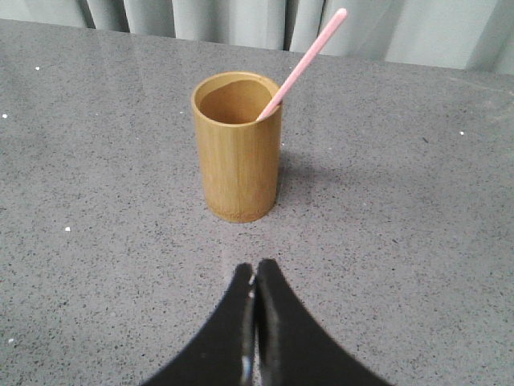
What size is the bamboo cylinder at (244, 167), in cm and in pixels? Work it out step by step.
Physical size ≈ 14.7 cm
Opposite edges: (232, 72), (251, 220)
Size in the image = √((251 − 232)² + (220 − 72)²) = 149 px
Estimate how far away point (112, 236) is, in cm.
39.8
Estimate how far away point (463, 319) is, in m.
0.34
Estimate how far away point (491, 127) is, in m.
0.53
